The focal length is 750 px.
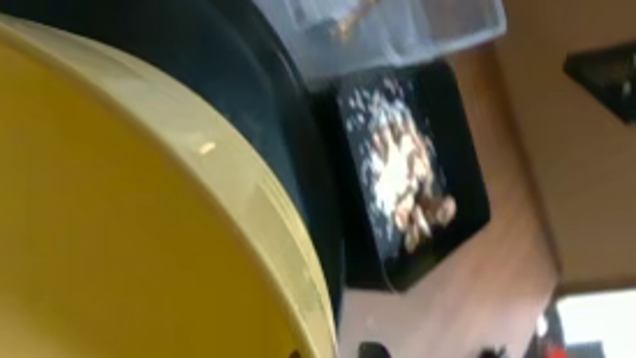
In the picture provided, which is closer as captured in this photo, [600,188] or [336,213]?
[336,213]

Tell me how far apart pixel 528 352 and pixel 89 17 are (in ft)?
2.304

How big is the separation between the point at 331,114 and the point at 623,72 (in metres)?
0.220

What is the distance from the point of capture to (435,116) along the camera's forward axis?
82.4 cm

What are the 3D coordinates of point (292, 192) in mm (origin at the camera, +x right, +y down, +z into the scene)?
(-19, 10, 582)

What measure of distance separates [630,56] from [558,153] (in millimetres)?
579

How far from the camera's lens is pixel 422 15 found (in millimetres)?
847

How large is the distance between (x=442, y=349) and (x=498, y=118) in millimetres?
396

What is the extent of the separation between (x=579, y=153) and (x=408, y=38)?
401 millimetres

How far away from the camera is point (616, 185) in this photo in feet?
3.473

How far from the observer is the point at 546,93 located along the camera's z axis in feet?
3.523

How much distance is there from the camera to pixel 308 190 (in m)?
0.591

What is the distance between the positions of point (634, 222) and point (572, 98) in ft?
0.652

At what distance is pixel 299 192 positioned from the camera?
0.588m

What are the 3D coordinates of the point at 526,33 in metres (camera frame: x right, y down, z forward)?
(0.302, -0.212, 1.068)

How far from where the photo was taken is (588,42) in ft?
3.353

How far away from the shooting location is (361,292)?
64.5cm

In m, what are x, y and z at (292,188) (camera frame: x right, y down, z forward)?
(-0.019, 0.006, 0.583)

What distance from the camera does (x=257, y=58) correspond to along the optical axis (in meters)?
0.576

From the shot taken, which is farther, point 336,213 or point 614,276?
point 614,276
